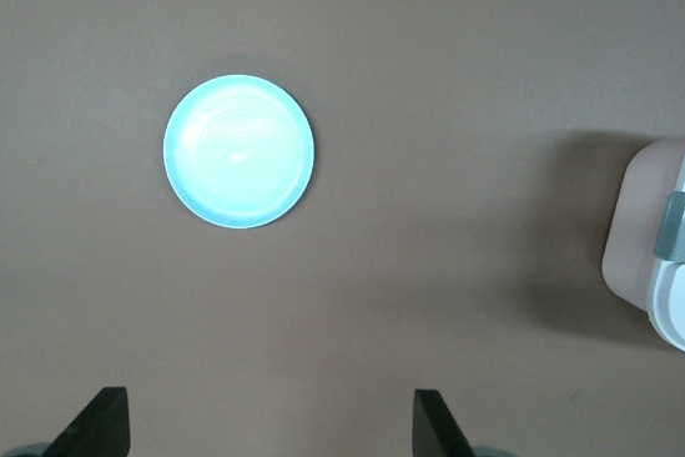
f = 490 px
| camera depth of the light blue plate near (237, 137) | 23.4 inches |
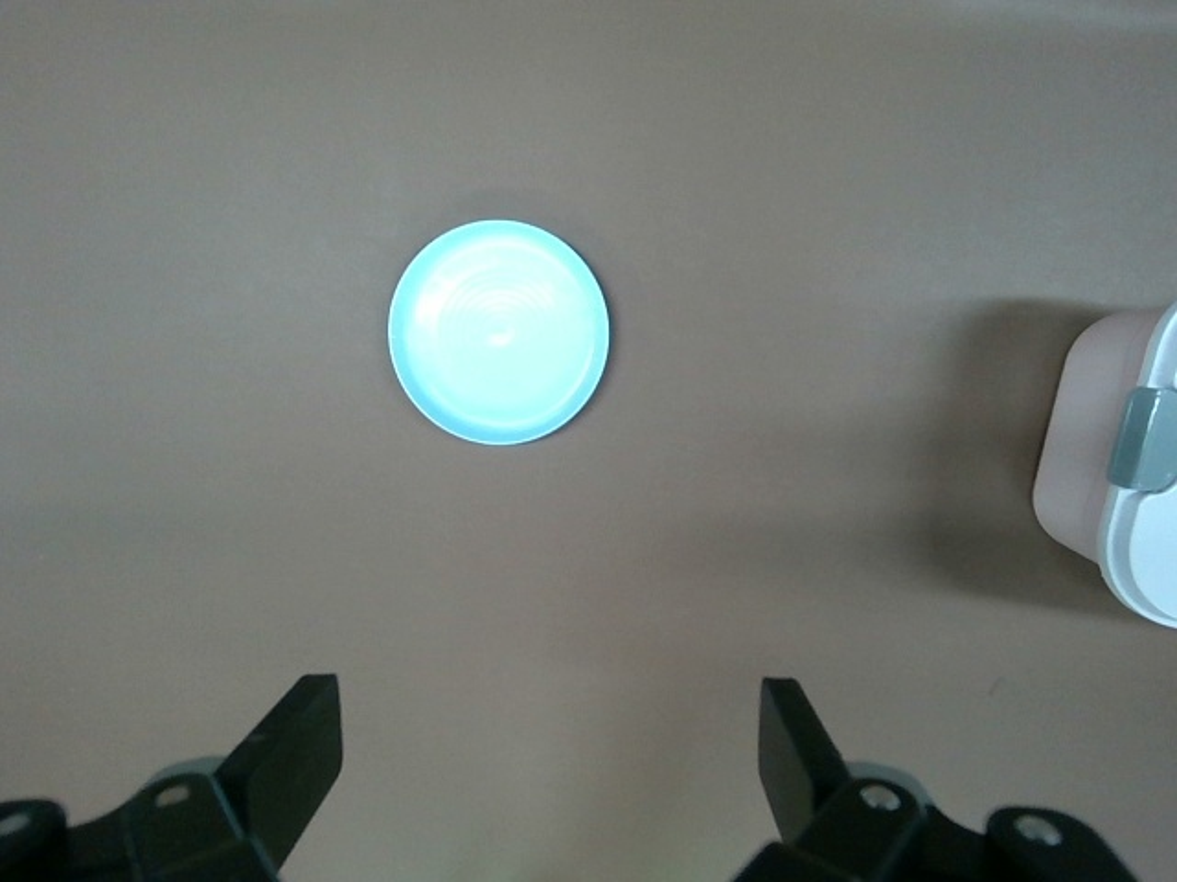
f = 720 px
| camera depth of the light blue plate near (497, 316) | 23.5 inches |
